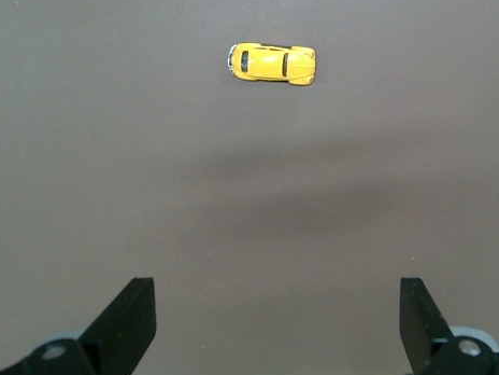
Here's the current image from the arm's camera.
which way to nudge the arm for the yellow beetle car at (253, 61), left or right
Left
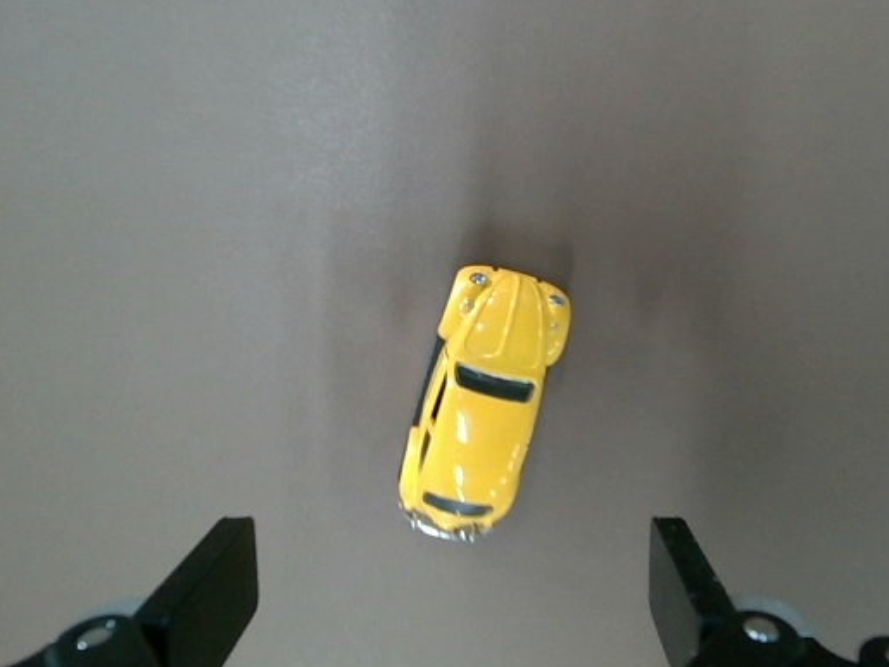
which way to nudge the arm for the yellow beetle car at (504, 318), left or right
Right
